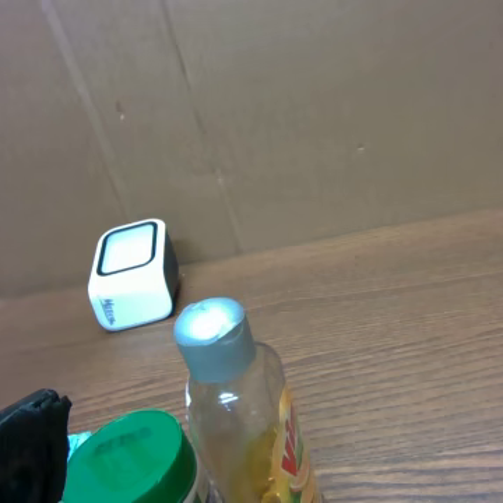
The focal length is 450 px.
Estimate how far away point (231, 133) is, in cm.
58.8
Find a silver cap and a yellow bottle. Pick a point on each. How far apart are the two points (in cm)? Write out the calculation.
Silver cap: at (213, 333), depth ~ 18.3 cm
Yellow bottle: at (241, 410), depth ~ 19.3 cm
Difference in the image plane ~ 3.6 cm
Depth difference = 19.3 - 18.3 = 1.0 cm
Total distance = sqrt(difference in the image plane**2 + depth difference**2) = sqrt(3.6**2 + 1.0**2) = 3.7 cm
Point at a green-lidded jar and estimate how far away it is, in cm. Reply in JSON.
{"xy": [134, 465], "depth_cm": 23.3}
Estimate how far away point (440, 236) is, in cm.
56.5
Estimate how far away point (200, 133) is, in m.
0.591
